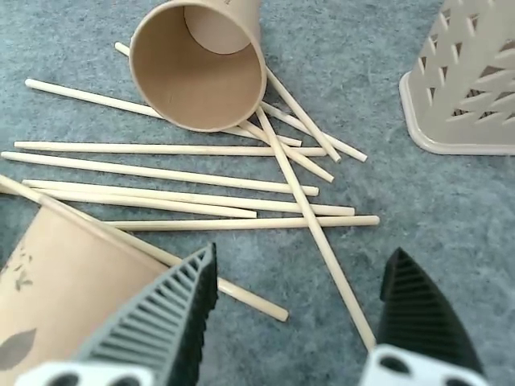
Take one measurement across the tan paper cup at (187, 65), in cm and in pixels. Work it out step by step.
Physical size ≈ 7.1 cm
Opposite edges: (130, 65), (265, 65)
Apparent size = 265 − 130 = 135 px
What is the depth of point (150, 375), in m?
0.07
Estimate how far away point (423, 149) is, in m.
0.23
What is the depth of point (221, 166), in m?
0.22
